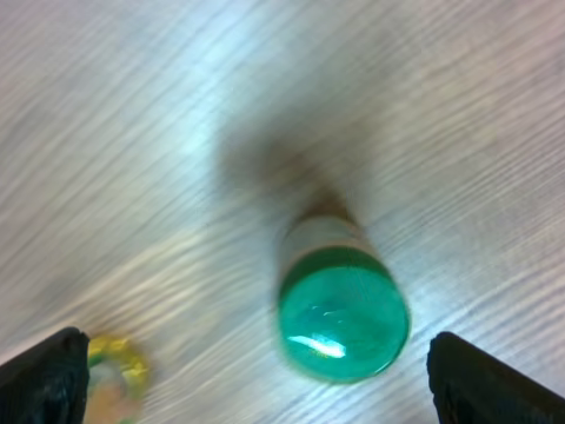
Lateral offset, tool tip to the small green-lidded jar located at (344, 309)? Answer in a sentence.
Laterally, the small green-lidded jar located at (344, 309) lies away from the gripper tips by 3.6 centimetres right.

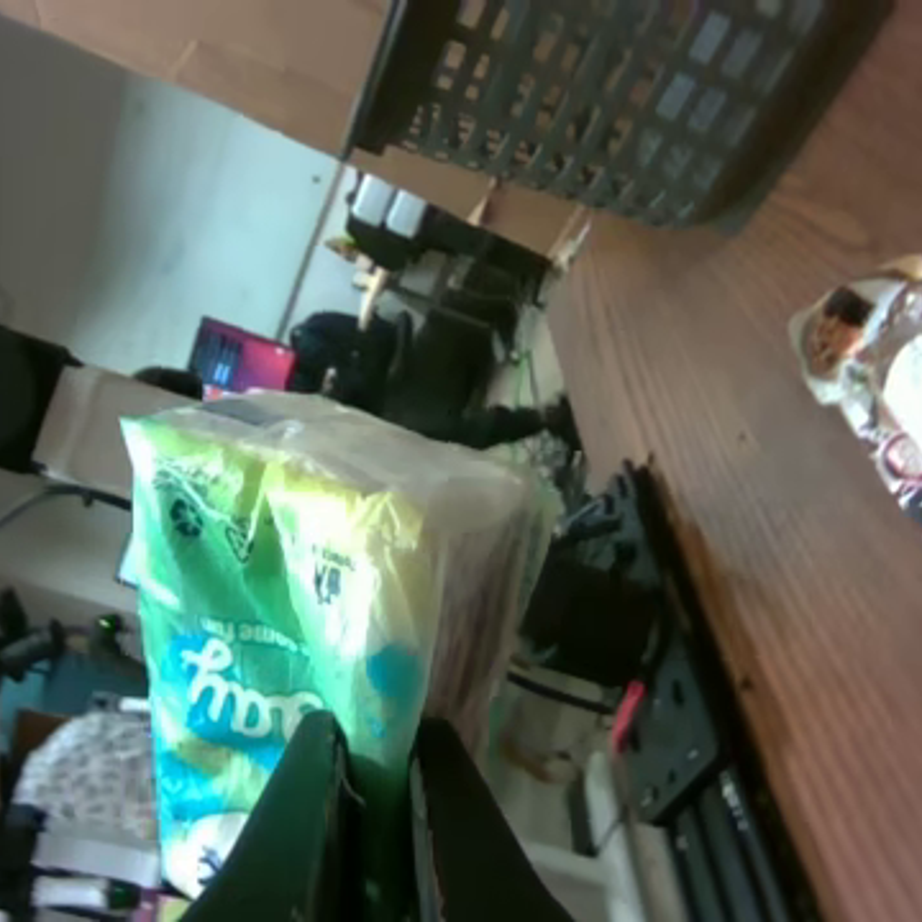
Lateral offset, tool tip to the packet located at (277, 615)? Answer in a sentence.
Laterally, the packet located at (277, 615) lies away from the gripper tips by 1.4 centimetres left.

